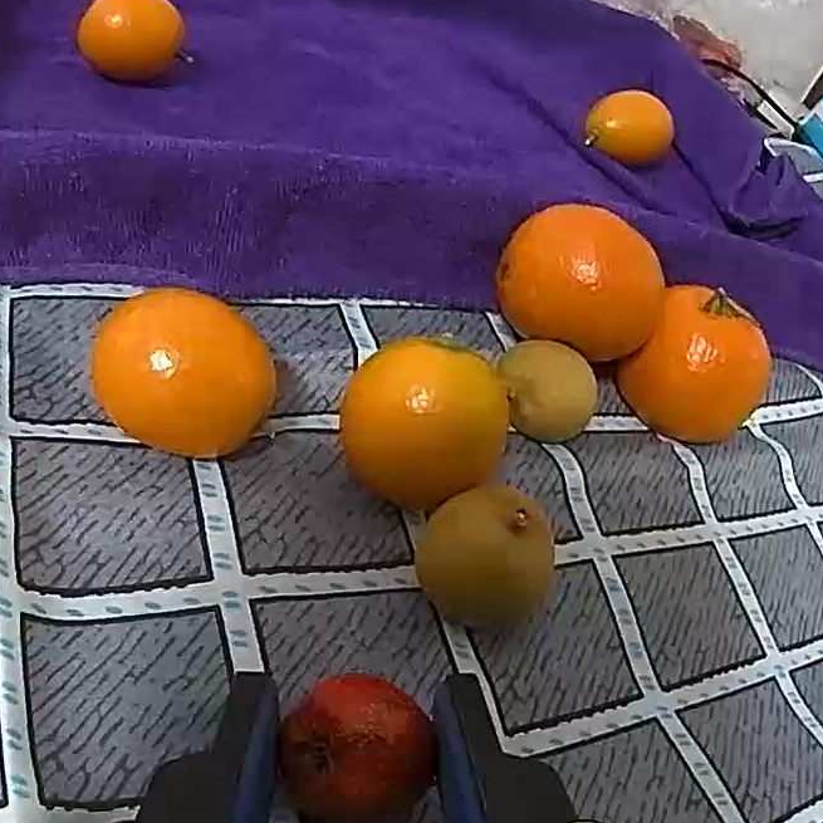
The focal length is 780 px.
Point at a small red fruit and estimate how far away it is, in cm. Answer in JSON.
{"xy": [354, 754], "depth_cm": 10.8}
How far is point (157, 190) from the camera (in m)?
0.153
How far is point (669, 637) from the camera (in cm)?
16.3
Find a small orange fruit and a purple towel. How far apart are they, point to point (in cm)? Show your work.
Small orange fruit: pixel (180, 368), depth ≈ 13.6 cm
Purple towel: pixel (376, 107), depth ≈ 24.6 cm
Offset across the image ≈ 12.0 cm
Depth offset = 24.6 − 13.6 = 11.0 cm
Distance = √(offset across the image² + depth offset²) = √(12.0² + 11.0²) = 16.3 cm
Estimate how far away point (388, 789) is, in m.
0.109
